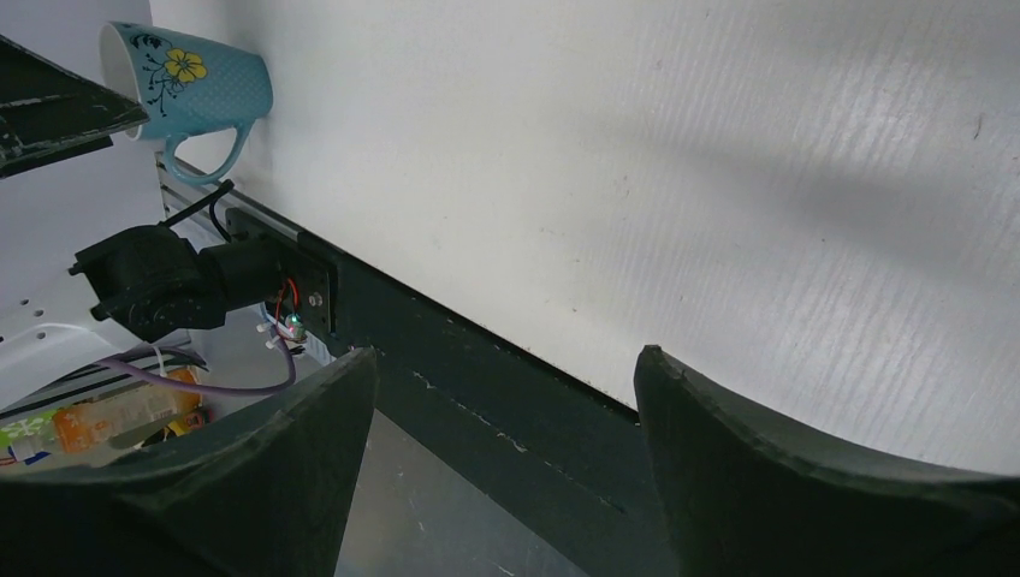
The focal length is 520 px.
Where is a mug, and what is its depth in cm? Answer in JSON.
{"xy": [196, 81], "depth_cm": 38.9}
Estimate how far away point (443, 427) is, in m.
0.410
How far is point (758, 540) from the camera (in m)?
0.078
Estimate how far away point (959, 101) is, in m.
0.170
